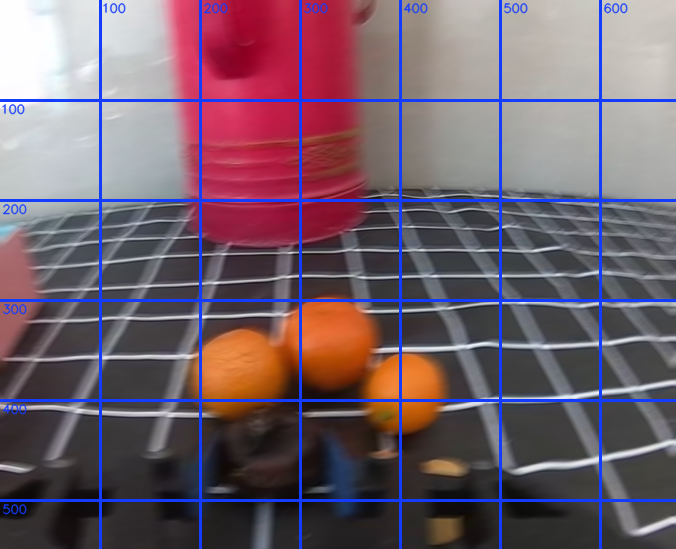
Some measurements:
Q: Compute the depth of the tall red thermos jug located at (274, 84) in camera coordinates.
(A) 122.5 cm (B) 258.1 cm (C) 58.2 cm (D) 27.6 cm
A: D
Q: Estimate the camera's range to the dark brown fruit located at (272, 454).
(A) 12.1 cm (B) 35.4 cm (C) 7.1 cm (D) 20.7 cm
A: A
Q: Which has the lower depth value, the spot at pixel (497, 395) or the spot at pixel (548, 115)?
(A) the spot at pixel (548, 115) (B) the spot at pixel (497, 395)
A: B
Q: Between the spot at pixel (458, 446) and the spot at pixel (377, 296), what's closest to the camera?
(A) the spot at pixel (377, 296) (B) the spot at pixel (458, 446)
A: B
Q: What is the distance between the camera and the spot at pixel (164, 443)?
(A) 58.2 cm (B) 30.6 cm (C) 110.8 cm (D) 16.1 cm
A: D
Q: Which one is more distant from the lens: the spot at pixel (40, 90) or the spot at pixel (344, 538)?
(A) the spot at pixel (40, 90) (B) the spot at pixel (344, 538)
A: A
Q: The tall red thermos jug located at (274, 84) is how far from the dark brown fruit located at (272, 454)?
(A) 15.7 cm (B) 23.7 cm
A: B
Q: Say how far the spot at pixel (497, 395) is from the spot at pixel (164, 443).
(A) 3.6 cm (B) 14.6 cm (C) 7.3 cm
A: B
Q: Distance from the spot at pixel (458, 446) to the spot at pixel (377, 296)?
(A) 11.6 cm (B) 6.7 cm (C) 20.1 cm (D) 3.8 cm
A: A
